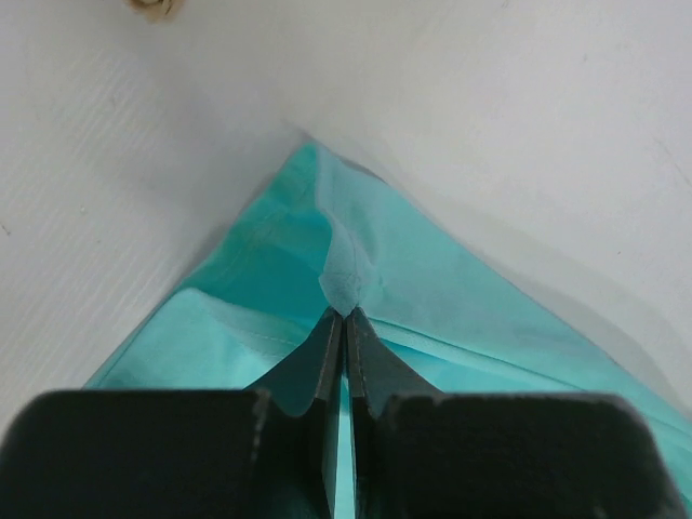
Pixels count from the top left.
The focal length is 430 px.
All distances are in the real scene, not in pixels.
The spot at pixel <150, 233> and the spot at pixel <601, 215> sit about 23.0 centimetres from each other.
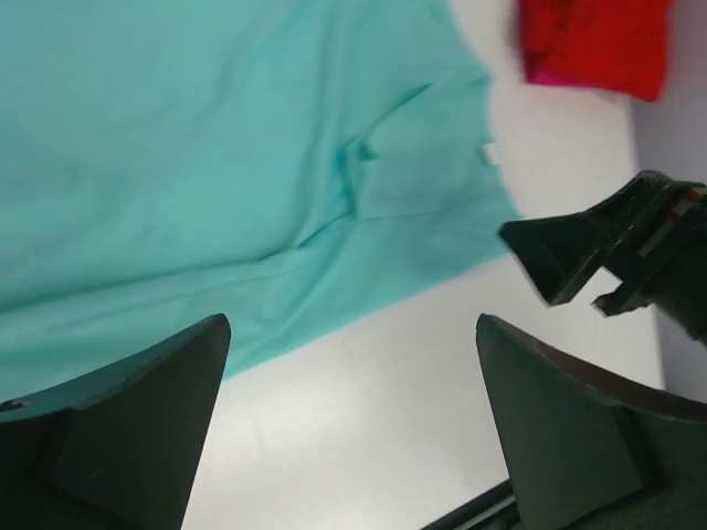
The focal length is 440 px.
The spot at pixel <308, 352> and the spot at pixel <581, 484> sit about 34.2 centimetres from each other.
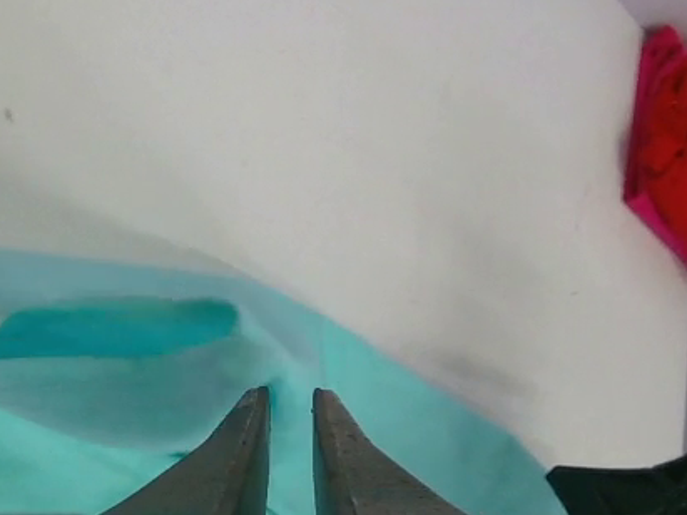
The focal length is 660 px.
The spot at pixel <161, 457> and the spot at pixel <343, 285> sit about 16.5 centimetres from each other.
